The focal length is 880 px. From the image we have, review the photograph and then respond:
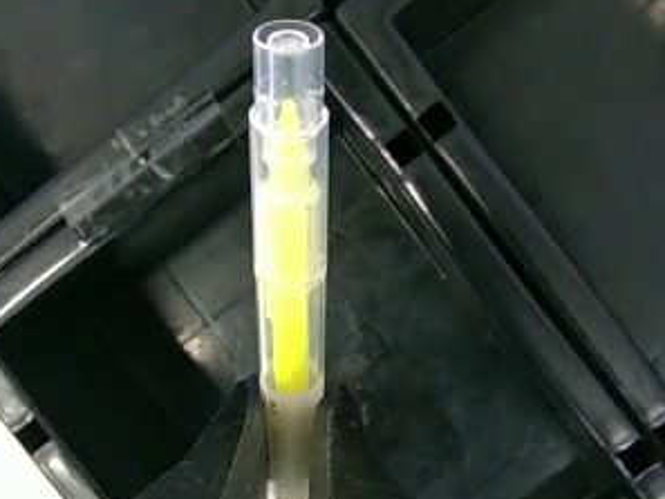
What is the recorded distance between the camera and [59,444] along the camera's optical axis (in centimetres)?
21.2

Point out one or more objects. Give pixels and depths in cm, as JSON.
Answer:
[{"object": "tray", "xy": [366, 12], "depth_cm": 19.9}]

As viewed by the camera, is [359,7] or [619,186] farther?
[619,186]

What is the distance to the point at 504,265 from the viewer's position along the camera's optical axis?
20.0 cm

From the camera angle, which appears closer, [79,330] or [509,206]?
[509,206]

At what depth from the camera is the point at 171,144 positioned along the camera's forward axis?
0.20 metres

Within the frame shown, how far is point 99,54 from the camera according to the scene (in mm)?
284

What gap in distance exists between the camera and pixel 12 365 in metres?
0.21

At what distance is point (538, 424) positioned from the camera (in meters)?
0.28

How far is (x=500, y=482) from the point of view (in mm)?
275

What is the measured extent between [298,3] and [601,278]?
0.438 ft

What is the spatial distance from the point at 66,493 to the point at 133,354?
7.4 cm

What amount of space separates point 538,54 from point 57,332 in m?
0.17

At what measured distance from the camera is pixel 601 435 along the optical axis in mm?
197

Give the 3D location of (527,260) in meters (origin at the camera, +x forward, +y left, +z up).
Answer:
(0.201, -0.044, -0.003)

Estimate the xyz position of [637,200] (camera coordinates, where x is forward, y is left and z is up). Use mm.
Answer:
(273, -94, 15)

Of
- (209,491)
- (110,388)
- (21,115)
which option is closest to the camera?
(209,491)

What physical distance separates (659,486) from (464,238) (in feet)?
0.23
